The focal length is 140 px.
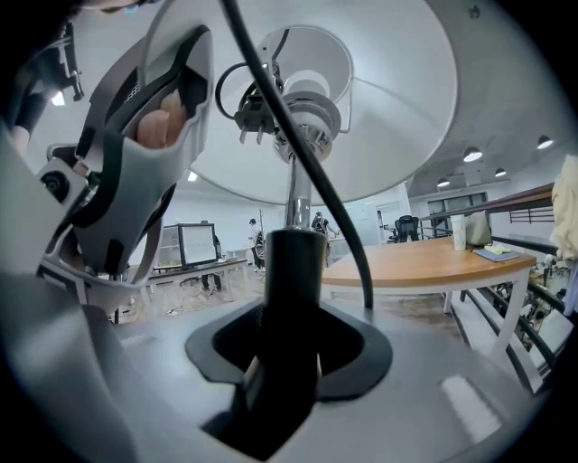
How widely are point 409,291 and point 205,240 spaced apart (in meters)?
1.689

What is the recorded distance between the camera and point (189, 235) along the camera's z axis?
122.3 centimetres

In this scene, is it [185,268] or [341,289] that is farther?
[185,268]

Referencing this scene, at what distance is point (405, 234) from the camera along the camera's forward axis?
2.723 metres

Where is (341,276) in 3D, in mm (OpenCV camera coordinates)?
(240, 216, 588)

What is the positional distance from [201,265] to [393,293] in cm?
162.3

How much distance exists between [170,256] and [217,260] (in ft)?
1.842

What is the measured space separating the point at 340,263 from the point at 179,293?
11.183 ft

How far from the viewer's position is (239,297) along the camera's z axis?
86.52 inches

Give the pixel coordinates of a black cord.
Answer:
[306,154]

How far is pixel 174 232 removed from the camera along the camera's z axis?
125.9cm

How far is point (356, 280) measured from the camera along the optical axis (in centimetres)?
51.4

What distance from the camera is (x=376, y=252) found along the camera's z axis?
37.37 inches

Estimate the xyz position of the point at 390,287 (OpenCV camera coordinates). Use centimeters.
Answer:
(38.2, 21.9, 42.6)

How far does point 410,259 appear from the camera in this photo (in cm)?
58.6

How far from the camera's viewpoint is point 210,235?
4.677 feet
